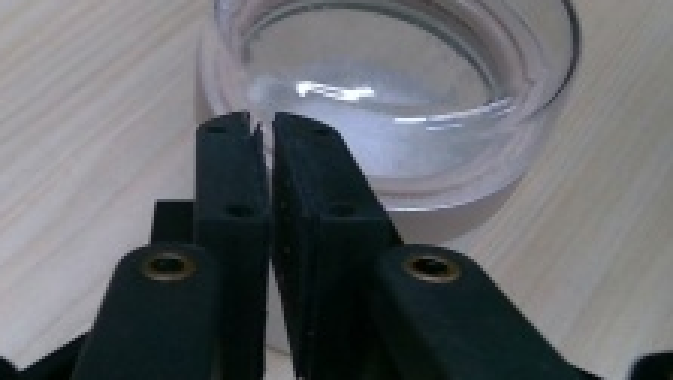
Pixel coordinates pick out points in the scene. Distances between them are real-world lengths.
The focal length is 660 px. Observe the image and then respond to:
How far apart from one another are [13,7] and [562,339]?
249 mm

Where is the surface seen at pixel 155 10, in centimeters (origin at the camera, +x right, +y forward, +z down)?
(-7.9, 27.6, -7.9)

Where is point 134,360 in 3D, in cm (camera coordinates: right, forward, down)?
(-1.8, 5.8, 1.6)

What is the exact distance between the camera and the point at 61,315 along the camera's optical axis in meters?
0.197

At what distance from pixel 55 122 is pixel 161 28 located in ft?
0.212

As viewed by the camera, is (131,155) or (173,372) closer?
(173,372)

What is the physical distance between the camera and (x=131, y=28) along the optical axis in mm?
268

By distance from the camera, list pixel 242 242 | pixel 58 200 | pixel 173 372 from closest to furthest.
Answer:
1. pixel 173 372
2. pixel 242 242
3. pixel 58 200

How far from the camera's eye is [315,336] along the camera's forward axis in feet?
0.278

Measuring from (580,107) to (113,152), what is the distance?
187mm

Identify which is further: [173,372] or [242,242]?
[242,242]

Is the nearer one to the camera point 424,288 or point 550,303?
point 424,288

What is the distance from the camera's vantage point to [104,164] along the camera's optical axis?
230mm

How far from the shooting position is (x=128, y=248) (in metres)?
0.214

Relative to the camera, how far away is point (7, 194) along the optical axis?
216mm

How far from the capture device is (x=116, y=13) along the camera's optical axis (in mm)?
271

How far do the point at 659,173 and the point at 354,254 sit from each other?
223 millimetres

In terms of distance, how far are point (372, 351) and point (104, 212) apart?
162mm

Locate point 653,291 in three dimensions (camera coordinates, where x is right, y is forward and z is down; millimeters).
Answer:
(104, 243, 34)

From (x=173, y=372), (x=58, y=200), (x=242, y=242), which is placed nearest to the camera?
(x=173, y=372)

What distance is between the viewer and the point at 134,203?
22.4 cm

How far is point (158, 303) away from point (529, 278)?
190 millimetres

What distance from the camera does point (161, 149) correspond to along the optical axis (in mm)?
238
